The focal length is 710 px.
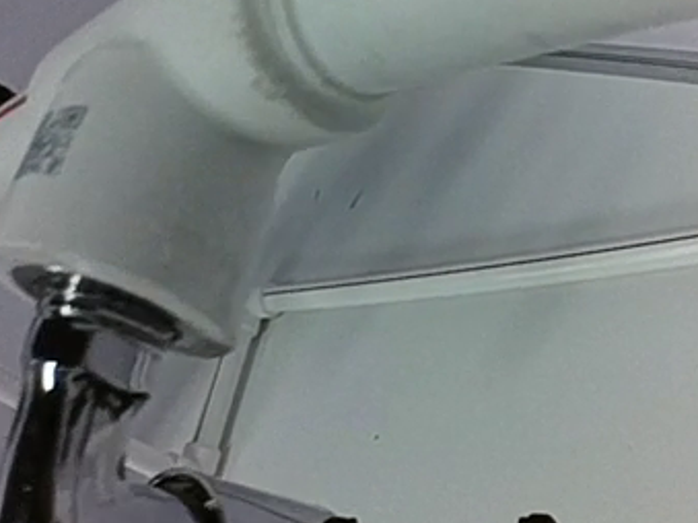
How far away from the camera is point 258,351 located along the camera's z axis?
26.85 inches

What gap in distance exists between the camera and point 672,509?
0.373 m

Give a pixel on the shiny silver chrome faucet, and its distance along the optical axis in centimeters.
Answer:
(54, 515), 9.6 centimeters

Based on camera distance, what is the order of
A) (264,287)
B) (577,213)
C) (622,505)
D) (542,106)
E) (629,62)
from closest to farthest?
(622,505) < (577,213) < (629,62) < (542,106) < (264,287)

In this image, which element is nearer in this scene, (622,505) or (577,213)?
(622,505)

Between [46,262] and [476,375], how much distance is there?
45.3 cm

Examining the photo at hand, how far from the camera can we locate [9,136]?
13.7cm

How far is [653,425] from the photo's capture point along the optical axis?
16.04 inches

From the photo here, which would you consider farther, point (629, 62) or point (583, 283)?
point (629, 62)

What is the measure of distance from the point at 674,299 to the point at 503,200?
18.9 cm

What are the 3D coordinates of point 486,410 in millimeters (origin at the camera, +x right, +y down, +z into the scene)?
(96, 107, 492)

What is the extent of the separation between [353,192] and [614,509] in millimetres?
428

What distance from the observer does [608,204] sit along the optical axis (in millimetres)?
517

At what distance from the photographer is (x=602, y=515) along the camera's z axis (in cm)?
40.0

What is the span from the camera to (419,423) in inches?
20.59

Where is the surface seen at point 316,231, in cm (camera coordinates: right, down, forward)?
(-3.4, -3.0, 72.8)

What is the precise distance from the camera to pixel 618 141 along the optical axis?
0.540m
